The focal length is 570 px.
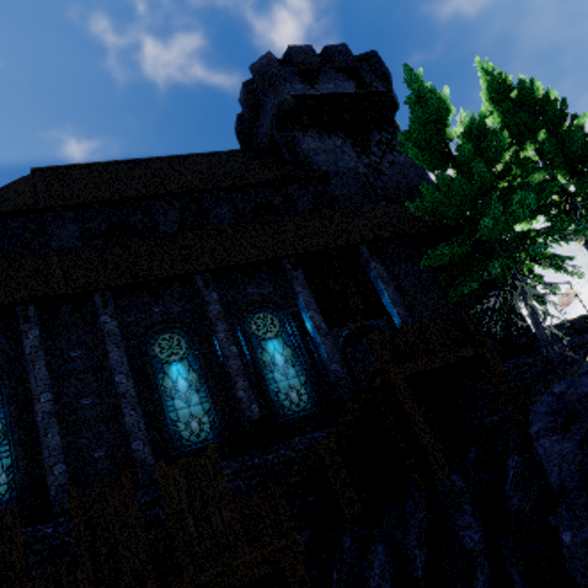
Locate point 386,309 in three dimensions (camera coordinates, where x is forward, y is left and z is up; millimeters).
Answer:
(19471, -3260, -545)

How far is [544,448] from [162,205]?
17.0 metres

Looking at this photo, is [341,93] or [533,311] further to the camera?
[341,93]

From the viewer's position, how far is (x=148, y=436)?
15.5m

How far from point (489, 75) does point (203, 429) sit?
1984cm

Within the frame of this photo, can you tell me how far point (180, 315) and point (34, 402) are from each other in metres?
4.65

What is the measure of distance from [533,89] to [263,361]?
1597 centimetres

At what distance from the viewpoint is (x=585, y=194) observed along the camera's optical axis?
20.9m

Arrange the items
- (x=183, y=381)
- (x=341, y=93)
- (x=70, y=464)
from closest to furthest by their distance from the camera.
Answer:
(x=70, y=464) < (x=183, y=381) < (x=341, y=93)

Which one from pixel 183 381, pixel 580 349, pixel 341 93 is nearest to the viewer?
pixel 183 381

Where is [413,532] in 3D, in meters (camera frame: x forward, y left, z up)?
(13.32, -2.87, -5.66)

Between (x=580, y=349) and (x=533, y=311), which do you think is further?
(x=580, y=349)

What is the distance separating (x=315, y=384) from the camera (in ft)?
56.9

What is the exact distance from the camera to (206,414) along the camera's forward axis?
53.3 ft

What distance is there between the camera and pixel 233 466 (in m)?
15.0

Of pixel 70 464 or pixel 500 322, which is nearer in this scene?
pixel 70 464

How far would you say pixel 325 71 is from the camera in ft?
100.0

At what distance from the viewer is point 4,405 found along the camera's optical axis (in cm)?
1536

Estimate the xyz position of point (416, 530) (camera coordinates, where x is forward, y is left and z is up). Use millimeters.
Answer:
(13306, -2956, -5615)

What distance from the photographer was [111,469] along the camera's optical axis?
1490cm

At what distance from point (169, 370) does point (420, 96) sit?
13335 mm

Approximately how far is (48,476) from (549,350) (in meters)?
13.8

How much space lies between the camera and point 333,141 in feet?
93.2
